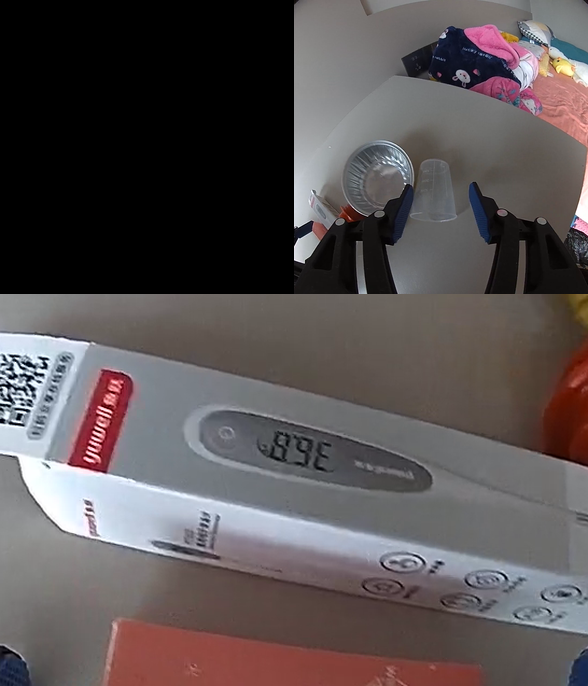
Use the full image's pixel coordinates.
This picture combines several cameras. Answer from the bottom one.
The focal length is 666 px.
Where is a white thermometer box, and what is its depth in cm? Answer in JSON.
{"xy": [334, 493], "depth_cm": 11.4}
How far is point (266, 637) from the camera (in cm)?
12.7
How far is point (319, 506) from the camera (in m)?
0.11
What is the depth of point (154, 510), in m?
0.11
